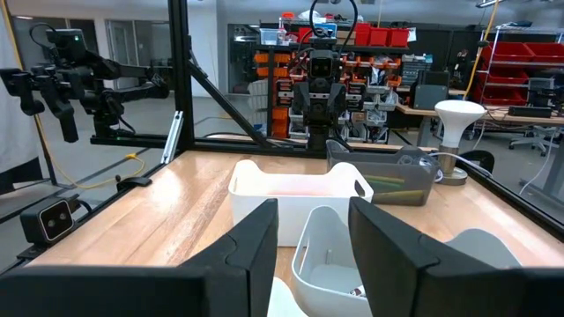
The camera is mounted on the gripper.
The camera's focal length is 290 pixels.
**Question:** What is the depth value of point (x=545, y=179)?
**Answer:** ~2.6 meters

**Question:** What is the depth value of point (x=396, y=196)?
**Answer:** ~0.5 meters

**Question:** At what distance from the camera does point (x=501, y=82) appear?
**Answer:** ~3.7 meters

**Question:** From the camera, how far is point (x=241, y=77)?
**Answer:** ~4.8 meters

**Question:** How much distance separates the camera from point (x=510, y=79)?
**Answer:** ~3.7 meters

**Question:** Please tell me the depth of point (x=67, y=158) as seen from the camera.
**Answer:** ~3.2 meters

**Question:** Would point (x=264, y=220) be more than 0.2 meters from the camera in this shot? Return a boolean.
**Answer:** false

